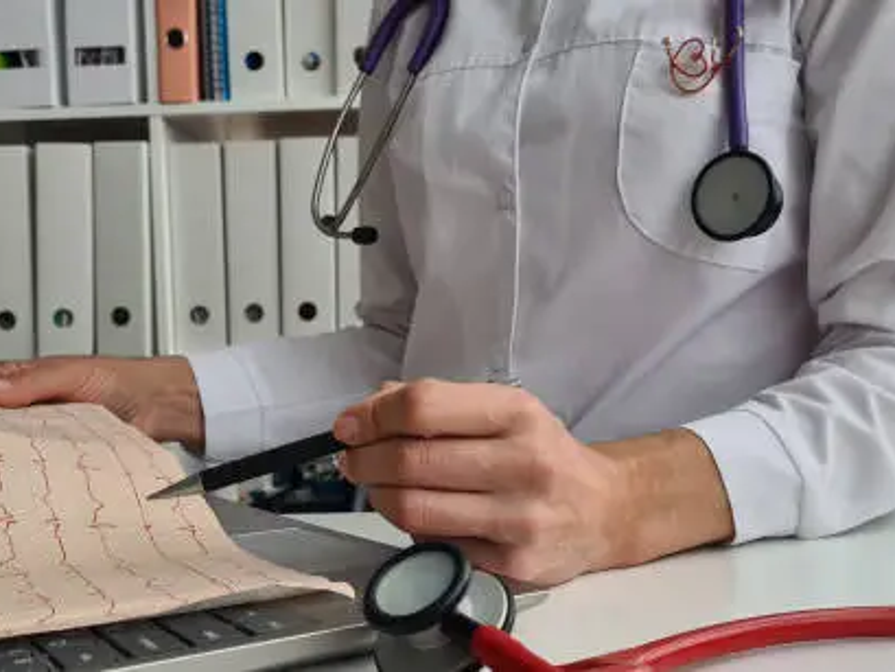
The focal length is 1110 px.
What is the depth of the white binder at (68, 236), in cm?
155.7
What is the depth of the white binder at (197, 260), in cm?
157.0
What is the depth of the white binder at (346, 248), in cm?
154.9
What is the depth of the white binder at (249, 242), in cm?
155.0
